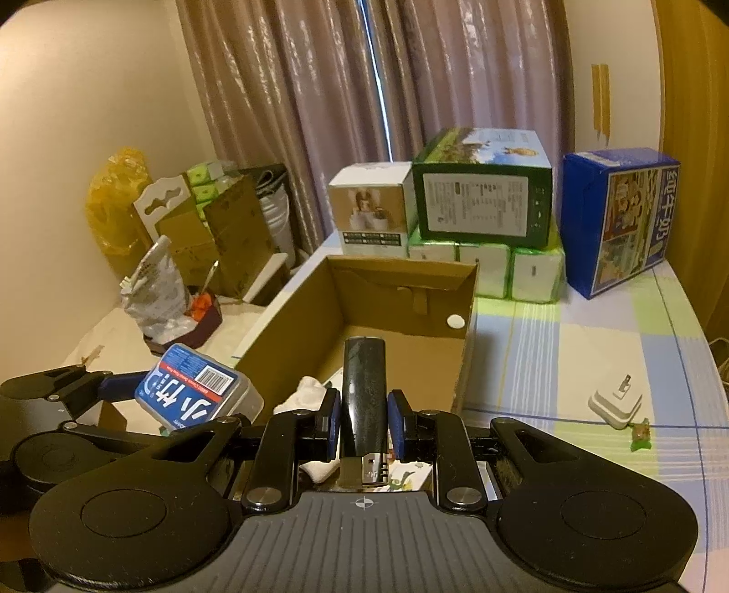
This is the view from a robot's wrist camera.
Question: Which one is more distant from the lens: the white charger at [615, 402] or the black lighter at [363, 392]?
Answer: The white charger

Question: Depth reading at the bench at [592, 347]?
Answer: Around 416 mm

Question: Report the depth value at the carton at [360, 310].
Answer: Around 518 mm

